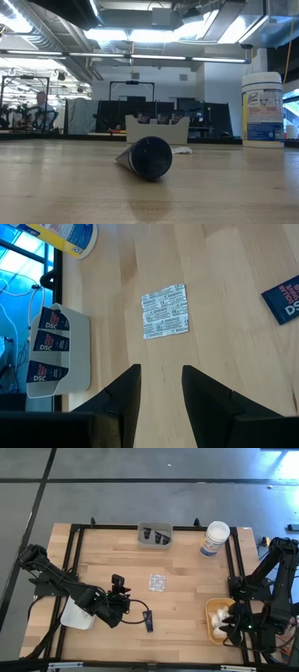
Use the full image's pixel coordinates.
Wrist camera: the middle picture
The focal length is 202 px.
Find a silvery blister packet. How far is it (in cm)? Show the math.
Location: (165, 312)
Edges: (161, 289), (167, 336)
Size in pixels = √((167 - 161)² + (336 - 289)²) = 47 px
Physical size ≈ 8.5 cm
Depth = focal length · physical size / size in pixels = 202 · 8.5 / 47 = 36.5 cm
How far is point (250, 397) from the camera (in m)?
0.24
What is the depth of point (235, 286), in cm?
27.8
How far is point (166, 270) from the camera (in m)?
0.36
